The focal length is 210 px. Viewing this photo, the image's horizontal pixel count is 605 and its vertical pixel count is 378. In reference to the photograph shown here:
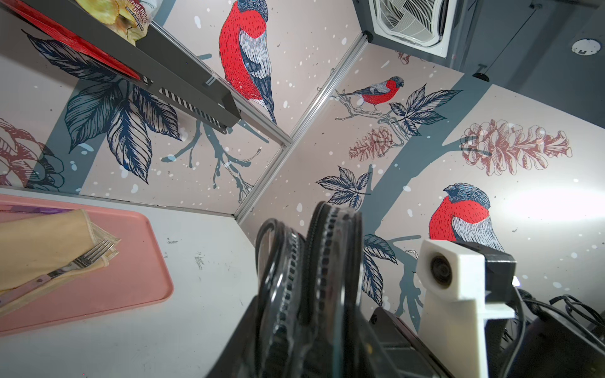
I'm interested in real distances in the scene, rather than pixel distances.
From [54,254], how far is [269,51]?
27.50 inches

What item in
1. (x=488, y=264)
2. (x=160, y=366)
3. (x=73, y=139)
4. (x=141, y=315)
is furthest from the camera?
(x=73, y=139)

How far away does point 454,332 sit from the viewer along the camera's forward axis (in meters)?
0.140

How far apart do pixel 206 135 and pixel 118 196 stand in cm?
30.1

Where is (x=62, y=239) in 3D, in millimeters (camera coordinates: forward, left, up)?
(402, 452, -97)

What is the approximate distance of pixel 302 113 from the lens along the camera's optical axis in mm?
951

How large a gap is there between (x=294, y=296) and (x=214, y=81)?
24.56 inches

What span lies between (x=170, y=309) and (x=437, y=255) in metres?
0.519

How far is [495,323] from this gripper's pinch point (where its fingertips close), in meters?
0.145

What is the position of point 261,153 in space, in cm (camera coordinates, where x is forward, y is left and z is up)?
(92.3, 17.4, 12.6)

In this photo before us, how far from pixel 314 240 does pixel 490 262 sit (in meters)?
0.117

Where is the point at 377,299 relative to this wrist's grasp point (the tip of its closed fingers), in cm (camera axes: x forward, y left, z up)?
(61.1, -25.5, -30.7)

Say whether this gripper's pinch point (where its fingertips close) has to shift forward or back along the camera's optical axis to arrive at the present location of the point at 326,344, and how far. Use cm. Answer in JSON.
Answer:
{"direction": "back", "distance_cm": 2.3}

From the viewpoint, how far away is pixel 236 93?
67.2cm

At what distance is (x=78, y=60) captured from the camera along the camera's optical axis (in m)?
0.430

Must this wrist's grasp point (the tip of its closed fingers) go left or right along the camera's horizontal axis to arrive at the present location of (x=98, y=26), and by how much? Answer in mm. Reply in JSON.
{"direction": "left", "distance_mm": 293}

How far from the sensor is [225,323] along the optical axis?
0.510 m

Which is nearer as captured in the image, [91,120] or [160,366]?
[160,366]

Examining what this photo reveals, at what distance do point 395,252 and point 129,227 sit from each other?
776 millimetres

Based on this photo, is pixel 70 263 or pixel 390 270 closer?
pixel 70 263

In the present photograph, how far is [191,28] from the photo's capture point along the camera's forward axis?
20.73 inches

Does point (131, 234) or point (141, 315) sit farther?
point (131, 234)

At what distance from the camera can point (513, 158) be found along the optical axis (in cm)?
60.9

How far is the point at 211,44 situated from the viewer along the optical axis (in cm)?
57.5

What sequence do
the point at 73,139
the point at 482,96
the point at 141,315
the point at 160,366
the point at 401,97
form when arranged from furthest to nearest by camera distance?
the point at 401,97, the point at 482,96, the point at 73,139, the point at 141,315, the point at 160,366

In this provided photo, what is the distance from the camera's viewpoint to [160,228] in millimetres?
616

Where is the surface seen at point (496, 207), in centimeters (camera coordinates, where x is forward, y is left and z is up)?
(60.8, -56.1, -6.1)
